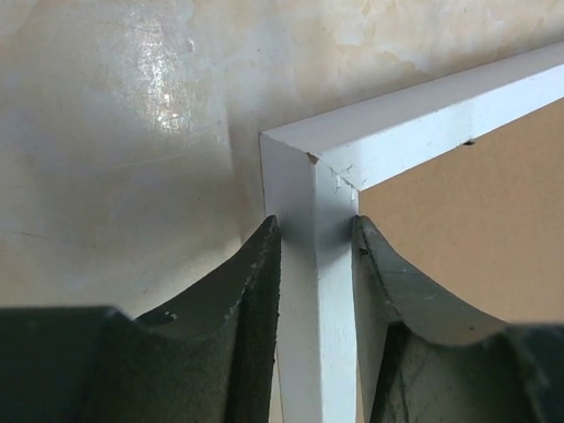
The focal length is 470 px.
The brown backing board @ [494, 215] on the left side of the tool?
No.
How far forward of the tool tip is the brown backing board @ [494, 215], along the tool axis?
About 0.056 m, forward only.
